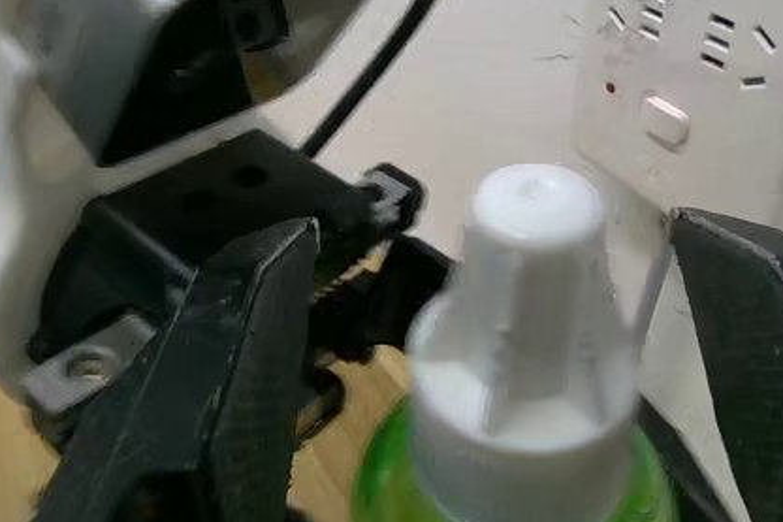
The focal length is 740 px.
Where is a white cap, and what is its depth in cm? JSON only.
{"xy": [524, 389], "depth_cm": 8.9}
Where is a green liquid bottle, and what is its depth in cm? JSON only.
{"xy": [512, 489], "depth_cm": 9.0}
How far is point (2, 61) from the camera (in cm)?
10.0
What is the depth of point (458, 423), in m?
0.09
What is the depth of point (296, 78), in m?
0.14
